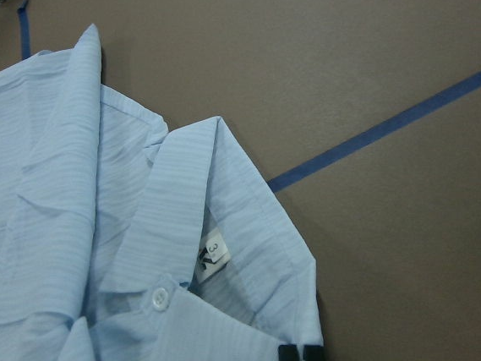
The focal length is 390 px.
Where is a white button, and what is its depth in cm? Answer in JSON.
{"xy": [160, 297], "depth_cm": 21.9}
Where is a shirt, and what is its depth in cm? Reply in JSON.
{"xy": [117, 206], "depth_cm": 27.6}
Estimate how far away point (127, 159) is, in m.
0.294
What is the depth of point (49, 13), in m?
0.424
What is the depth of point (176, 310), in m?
0.203
